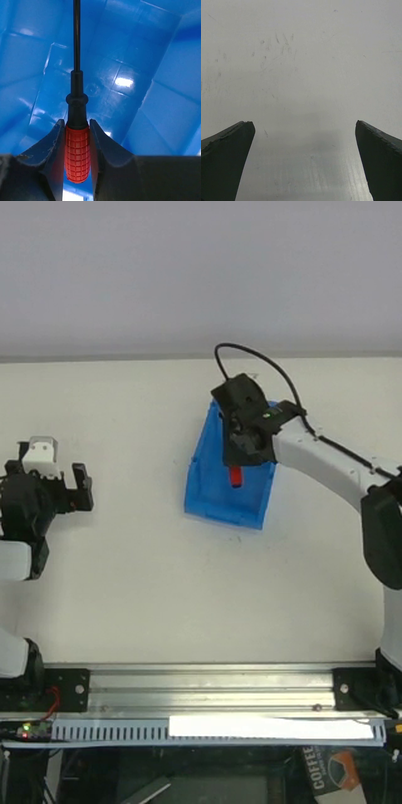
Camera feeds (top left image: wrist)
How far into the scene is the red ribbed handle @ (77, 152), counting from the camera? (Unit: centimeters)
~13.5 centimeters
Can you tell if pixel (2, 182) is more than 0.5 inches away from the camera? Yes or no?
Yes
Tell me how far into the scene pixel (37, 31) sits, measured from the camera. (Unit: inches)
~6.5 inches
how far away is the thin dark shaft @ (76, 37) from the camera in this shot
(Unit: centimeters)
~12.8 centimeters
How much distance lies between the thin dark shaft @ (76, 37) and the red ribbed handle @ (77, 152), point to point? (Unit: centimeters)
~8.5 centimeters
